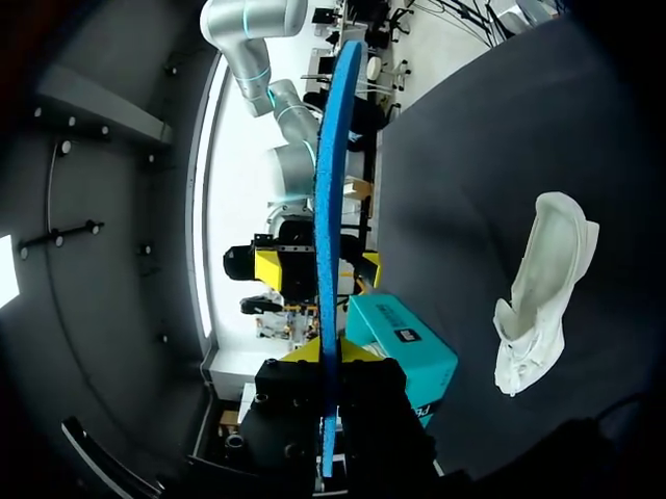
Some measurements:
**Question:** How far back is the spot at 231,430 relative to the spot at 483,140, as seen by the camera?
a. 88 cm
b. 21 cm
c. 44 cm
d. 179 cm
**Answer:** d

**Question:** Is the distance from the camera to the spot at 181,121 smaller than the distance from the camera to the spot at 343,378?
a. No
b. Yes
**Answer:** a

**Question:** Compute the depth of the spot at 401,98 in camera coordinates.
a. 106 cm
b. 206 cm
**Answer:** b

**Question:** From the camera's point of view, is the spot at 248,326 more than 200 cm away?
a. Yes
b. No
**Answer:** a

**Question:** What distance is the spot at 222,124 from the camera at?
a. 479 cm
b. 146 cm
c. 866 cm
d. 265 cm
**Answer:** d

